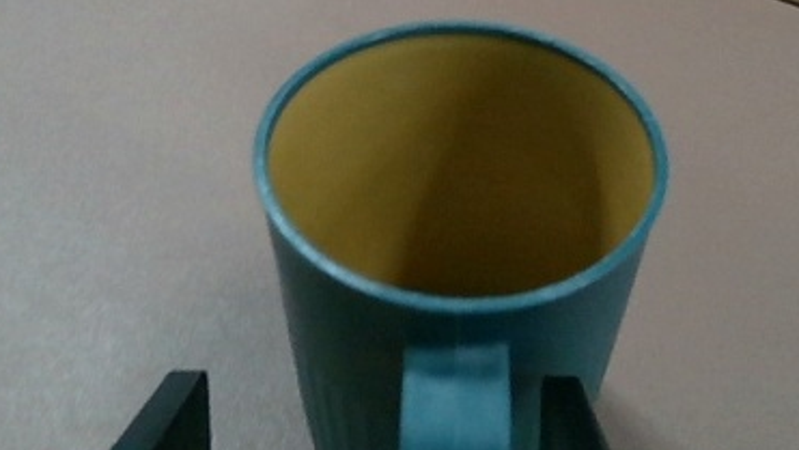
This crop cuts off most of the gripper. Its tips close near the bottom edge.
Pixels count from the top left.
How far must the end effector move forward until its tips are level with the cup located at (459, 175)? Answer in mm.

59 millimetres.

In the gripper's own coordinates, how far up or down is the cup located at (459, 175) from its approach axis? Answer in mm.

Up by 44 millimetres.

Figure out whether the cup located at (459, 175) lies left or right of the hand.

Right.

